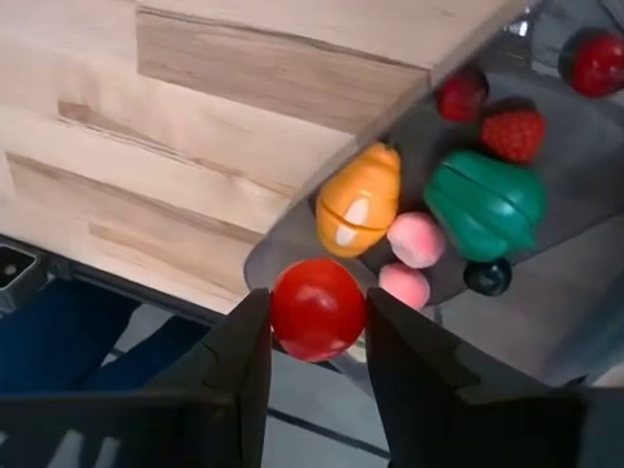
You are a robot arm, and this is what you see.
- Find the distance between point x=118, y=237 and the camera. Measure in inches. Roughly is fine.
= 13
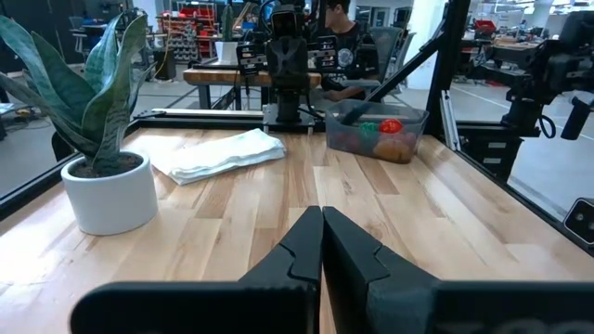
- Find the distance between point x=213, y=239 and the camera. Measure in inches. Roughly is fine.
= 14
